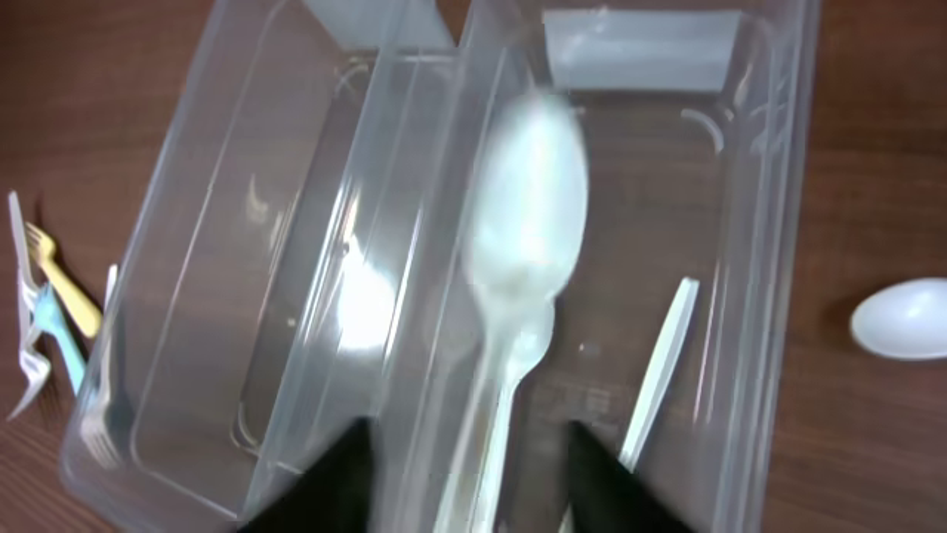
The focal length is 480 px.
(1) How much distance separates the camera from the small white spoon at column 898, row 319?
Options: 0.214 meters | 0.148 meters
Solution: 0.214 meters
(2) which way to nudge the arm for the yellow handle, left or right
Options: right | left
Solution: left
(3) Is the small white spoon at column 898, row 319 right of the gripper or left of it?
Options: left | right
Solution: right
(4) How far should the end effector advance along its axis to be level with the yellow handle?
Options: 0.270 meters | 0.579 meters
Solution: 0.270 meters
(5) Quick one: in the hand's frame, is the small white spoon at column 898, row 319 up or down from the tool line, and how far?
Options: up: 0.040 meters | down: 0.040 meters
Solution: down: 0.040 meters
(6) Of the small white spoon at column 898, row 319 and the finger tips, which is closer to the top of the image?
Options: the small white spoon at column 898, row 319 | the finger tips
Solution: the small white spoon at column 898, row 319
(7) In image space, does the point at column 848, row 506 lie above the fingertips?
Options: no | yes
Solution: no
